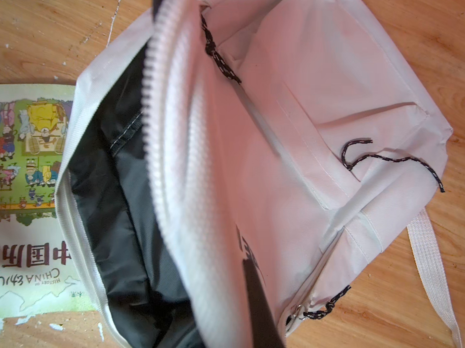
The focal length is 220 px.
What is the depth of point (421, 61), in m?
0.301
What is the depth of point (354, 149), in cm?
26.4
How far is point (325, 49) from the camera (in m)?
0.275
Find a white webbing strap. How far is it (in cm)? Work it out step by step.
Position in the image: (424, 244)
Endpoints: (422, 283), (445, 277)
Apparent size = sqrt((445 - 422)^2 + (283 - 277)^2) = 24 px
Real size: about 3.2 cm
Depth = focal length * real size / apparent size = 220 * 3.2 / 24 = 29.3 cm
